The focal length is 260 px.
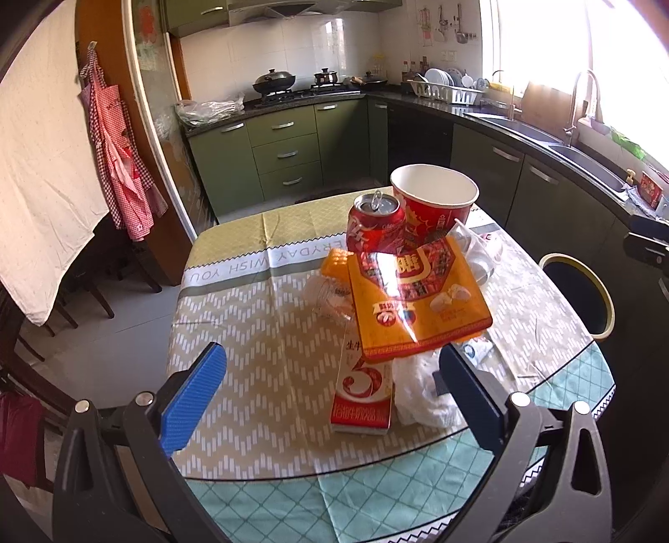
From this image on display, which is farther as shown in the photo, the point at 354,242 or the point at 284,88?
the point at 284,88

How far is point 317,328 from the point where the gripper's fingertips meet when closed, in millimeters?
181

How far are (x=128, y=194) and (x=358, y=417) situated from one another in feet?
4.115

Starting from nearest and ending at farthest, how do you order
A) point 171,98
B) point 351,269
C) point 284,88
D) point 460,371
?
point 460,371, point 351,269, point 171,98, point 284,88

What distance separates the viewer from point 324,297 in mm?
277

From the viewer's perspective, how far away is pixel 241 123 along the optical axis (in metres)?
1.387

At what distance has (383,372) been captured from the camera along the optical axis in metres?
0.224

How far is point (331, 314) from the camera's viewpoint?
286 mm

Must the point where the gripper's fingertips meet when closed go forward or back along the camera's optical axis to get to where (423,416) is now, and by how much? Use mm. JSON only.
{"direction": "forward", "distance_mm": 53}

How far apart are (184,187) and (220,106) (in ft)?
2.071

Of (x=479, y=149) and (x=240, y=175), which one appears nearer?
(x=479, y=149)

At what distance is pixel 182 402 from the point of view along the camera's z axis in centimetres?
6.9

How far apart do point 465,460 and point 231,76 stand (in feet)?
7.838

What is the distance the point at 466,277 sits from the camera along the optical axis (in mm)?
217

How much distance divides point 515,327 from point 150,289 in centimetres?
186.6

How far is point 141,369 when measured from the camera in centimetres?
101.0

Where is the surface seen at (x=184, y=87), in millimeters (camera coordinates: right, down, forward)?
(-1148, -1450, 1351)

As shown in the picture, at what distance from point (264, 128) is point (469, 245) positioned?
1.627 metres

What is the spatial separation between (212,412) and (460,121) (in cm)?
123.9

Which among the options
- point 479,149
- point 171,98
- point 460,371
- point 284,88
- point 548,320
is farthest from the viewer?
point 284,88

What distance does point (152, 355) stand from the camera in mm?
1074

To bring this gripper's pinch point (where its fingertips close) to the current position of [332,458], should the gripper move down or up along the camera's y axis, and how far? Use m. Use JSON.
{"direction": "down", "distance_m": 0.141}

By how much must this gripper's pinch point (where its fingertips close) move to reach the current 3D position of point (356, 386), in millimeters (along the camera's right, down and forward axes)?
(23, 67, 87)

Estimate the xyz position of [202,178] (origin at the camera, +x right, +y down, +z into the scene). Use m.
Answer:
(-0.906, -0.664, 1.546)

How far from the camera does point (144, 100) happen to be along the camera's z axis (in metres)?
0.676

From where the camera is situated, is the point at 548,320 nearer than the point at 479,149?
Yes

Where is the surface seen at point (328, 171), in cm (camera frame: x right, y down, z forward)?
(-2.7, -78.2, 186.3)
